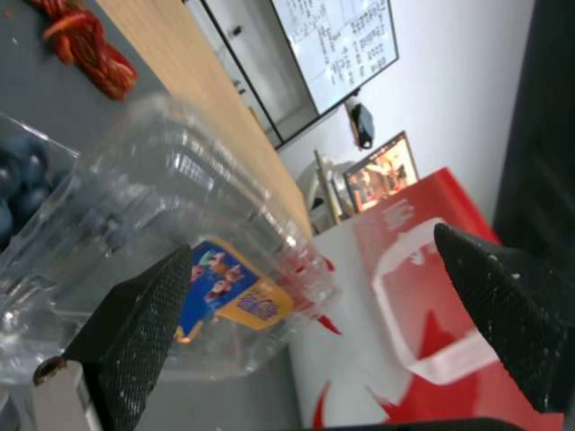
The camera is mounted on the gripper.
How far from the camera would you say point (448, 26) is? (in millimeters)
Roughly 2670 mm from the viewpoint.
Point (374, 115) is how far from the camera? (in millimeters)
3168 mm or so.
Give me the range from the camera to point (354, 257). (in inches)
Depth: 16.4 in.
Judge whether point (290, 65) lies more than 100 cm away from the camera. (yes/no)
yes
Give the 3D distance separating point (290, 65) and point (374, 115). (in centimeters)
Around 99.0 cm.
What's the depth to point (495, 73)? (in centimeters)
That's 303.8 cm.
